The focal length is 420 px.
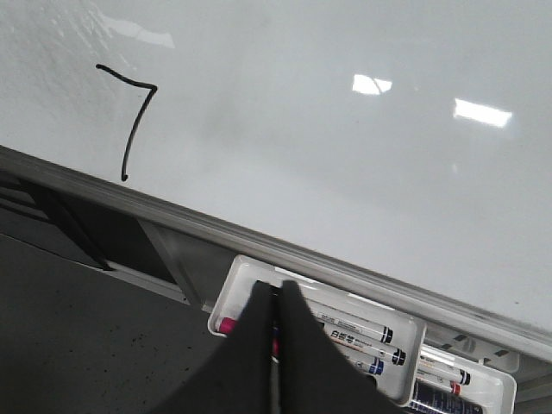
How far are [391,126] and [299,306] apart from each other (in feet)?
0.580

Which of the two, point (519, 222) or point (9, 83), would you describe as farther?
point (9, 83)

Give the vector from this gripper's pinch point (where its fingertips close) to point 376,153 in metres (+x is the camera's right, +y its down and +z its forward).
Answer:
(0.058, -0.059, 0.139)

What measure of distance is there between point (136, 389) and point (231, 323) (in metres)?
0.753

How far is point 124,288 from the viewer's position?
3.784ft

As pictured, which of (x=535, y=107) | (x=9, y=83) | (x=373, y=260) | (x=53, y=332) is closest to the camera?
(x=535, y=107)

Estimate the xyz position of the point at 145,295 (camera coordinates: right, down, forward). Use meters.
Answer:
(-0.361, 0.262, 1.143)

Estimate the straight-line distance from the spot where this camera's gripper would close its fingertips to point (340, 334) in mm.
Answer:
317

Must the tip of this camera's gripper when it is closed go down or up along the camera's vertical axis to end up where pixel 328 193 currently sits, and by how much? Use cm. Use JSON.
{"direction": "up", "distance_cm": 3.5}

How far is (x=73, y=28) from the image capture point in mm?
287

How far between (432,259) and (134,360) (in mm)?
986

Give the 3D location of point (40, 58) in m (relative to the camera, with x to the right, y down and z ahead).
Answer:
(-0.168, -0.099, 0.300)

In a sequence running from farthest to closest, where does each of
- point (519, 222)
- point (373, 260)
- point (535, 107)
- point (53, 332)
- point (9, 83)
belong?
point (53, 332)
point (9, 83)
point (373, 260)
point (519, 222)
point (535, 107)

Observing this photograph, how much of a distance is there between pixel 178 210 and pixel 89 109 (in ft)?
0.312

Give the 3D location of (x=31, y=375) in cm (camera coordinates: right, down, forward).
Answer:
(-61.2, 43.9, 105.1)

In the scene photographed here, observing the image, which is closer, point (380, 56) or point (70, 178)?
point (380, 56)

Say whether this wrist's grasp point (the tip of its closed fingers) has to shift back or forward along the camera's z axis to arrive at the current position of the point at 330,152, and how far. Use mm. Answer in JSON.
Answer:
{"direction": "forward", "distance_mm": 147}

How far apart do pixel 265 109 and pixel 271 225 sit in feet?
0.261

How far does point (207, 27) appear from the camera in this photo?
26.1 centimetres

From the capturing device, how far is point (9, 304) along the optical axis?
1.139 metres

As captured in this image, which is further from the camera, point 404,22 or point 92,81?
point 92,81

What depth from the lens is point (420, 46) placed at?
0.231m

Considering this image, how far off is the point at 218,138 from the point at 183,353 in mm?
916

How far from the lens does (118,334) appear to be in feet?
3.596

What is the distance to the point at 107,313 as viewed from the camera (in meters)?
1.122

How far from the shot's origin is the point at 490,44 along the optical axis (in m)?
0.222

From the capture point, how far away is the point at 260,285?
0.361ft
